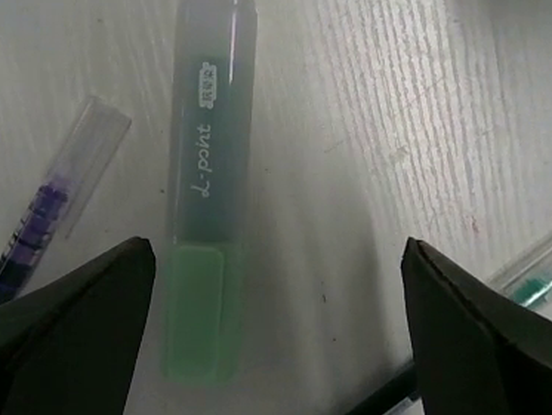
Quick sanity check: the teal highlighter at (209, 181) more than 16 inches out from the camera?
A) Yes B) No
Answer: B
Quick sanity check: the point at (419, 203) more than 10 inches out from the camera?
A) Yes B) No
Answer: B
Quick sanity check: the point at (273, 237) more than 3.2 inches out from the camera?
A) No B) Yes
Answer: B
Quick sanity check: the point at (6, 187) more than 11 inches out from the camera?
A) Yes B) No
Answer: B
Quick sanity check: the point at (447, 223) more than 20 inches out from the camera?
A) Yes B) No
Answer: B
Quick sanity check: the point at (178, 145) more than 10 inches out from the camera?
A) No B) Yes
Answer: A
